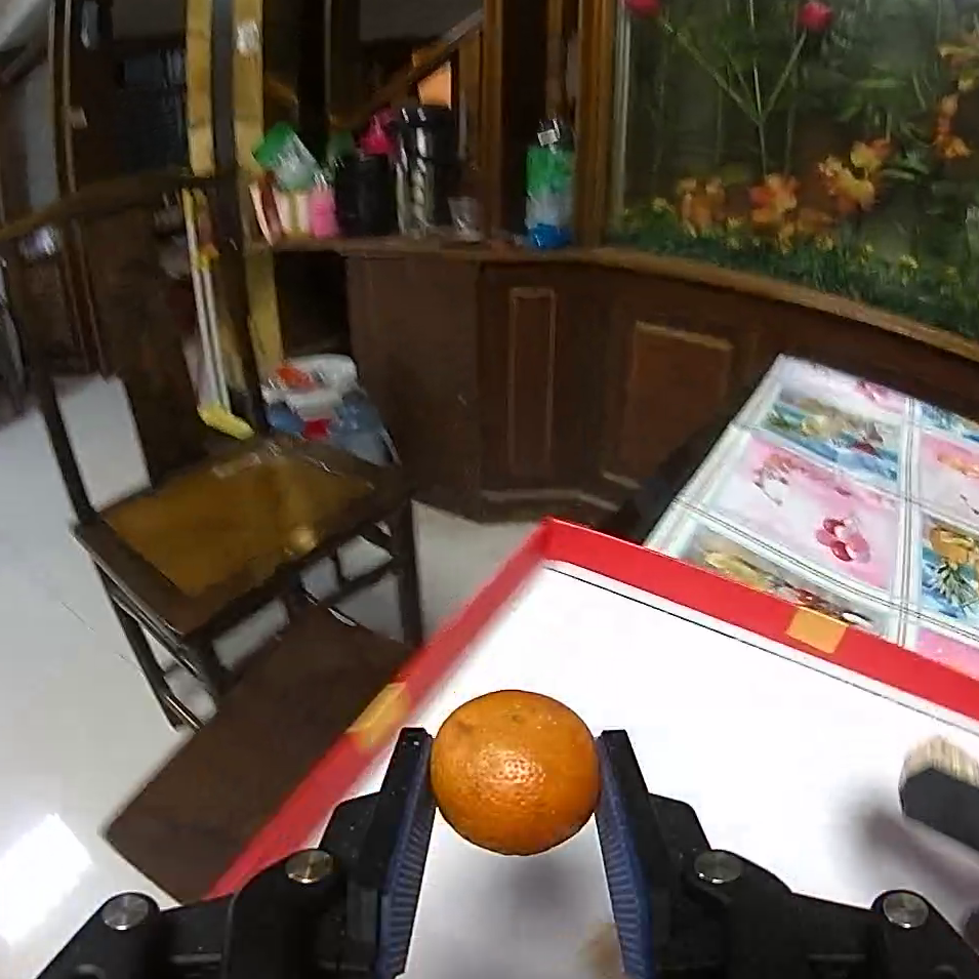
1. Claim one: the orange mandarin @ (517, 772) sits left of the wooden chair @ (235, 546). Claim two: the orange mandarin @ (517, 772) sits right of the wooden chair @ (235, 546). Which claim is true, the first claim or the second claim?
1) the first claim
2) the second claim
2) the second claim
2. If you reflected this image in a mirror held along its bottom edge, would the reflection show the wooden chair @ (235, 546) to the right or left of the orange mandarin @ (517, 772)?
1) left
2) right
1) left
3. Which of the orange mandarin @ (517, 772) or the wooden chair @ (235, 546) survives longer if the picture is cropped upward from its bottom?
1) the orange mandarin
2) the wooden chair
2) the wooden chair
